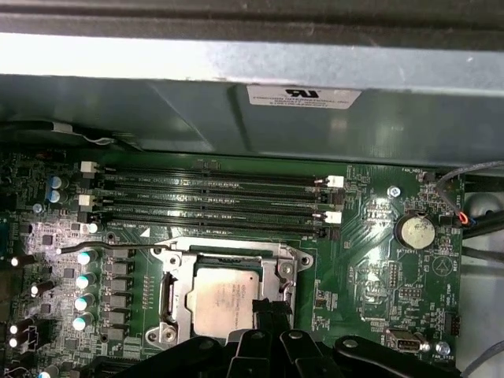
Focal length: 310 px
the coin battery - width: 23 mm
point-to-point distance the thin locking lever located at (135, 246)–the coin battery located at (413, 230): 165 mm
